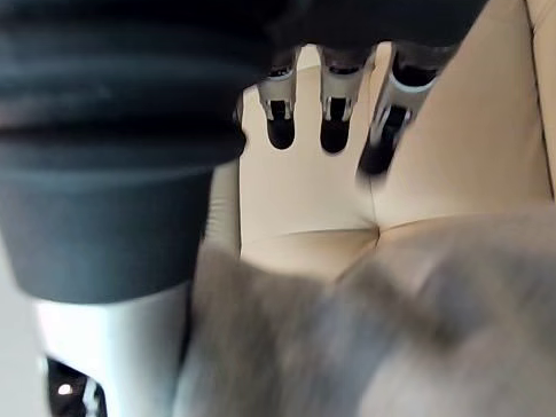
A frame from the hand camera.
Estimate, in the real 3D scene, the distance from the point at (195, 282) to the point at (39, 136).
49 mm.
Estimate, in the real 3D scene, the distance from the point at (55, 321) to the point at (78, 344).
7 mm.
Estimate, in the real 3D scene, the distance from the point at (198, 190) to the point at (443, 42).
68 mm.
